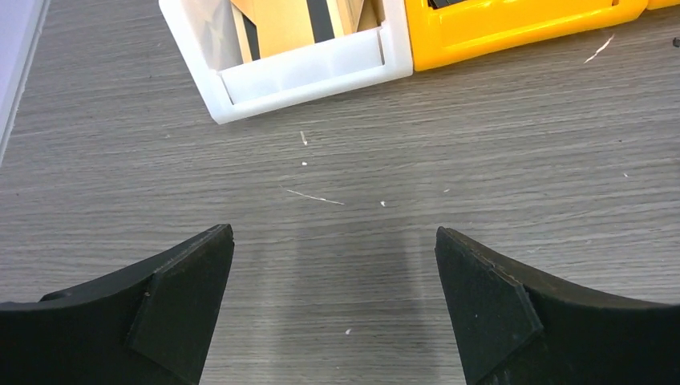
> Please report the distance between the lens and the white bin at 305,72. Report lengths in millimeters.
Roughly 194mm.
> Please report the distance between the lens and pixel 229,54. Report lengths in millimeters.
Roughly 223mm.
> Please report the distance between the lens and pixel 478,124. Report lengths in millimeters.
Roughly 206mm.
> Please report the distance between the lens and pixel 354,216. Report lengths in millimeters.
Roughly 203mm.
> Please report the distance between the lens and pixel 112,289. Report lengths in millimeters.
Roughly 80mm.
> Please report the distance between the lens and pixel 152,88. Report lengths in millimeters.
Roughly 262mm.
